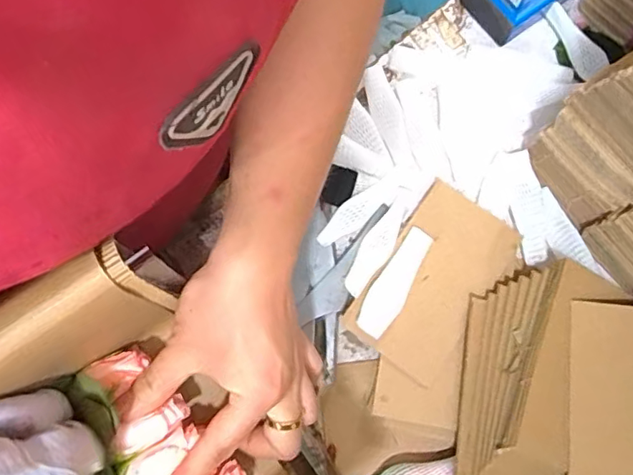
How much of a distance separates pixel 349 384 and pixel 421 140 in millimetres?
203

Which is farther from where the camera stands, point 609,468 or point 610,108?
point 609,468

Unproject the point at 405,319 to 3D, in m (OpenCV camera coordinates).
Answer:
(0.067, 0.060, 0.393)

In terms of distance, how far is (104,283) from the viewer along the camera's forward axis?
234 millimetres

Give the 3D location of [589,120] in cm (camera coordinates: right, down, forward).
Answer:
(17.7, -7.6, 33.2)

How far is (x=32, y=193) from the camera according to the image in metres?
0.14

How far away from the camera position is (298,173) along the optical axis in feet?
0.89

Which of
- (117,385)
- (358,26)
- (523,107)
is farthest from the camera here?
(523,107)

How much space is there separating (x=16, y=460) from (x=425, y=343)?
259 mm

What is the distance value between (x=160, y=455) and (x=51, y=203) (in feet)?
0.59

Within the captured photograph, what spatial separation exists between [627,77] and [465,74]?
0.18 meters

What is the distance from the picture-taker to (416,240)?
15.60 inches

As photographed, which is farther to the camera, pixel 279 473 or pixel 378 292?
pixel 378 292

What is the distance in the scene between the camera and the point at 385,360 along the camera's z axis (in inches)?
15.19

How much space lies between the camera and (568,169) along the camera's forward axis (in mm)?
383

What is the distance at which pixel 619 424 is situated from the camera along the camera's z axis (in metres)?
0.36

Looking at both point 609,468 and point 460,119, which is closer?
point 609,468

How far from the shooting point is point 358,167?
421mm

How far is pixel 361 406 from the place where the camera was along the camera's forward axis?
39.6 cm

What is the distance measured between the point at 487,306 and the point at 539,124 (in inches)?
6.71

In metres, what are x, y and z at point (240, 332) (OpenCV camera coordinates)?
(-0.039, 0.048, 0.276)

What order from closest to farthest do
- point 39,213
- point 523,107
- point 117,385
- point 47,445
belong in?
point 39,213 < point 47,445 < point 117,385 < point 523,107

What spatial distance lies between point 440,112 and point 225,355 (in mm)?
281
